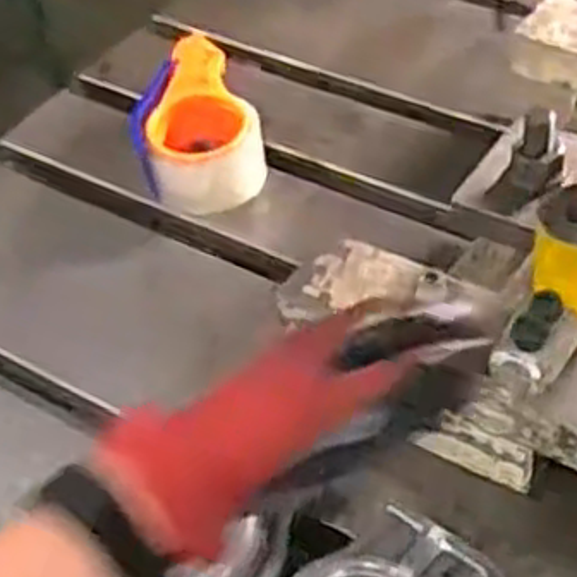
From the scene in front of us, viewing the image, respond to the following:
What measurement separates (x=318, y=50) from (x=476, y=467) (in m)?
0.53

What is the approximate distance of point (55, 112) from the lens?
0.98 meters

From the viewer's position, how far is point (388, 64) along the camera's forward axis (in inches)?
40.49

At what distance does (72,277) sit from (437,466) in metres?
0.34

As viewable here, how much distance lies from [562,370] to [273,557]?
19.6 centimetres

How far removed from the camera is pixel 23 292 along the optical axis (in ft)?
2.85

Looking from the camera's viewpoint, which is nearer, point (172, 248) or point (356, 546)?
point (356, 546)

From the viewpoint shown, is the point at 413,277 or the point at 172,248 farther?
the point at 172,248

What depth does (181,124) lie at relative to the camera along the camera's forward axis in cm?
90.8

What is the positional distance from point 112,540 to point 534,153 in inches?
17.66

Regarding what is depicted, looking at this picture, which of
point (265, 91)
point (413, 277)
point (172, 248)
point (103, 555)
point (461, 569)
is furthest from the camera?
point (265, 91)

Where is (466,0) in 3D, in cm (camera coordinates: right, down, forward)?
(16.6, -26.8, 103.7)

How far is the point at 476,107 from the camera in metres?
0.97

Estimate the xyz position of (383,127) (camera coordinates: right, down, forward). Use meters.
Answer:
(0.084, -0.142, 0.982)

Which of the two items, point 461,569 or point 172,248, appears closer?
point 461,569

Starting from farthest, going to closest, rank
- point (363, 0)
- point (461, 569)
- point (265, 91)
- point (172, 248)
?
point (363, 0), point (265, 91), point (172, 248), point (461, 569)

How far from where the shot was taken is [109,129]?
976 millimetres

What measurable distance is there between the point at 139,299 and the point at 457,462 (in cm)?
30.4

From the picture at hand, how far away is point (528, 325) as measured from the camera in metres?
0.58

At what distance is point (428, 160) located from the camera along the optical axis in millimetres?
975

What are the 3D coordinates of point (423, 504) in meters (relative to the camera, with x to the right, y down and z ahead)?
(0.082, 0.131, 0.674)

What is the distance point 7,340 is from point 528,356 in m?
0.44

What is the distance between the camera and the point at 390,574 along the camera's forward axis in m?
0.62
